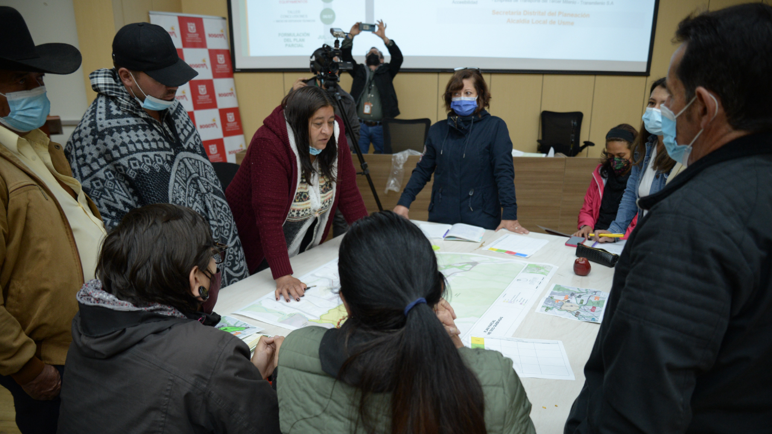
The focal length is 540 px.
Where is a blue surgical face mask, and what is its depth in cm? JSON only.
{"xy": [670, 134], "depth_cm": 108.4}
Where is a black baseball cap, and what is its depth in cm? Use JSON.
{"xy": [151, 54], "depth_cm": 175.7}
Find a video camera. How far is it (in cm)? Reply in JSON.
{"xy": [329, 62], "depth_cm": 280.1}
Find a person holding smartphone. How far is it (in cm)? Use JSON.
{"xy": [373, 87], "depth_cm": 447.5}
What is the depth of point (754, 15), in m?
0.89
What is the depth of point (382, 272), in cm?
102.9
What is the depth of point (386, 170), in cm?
397.4
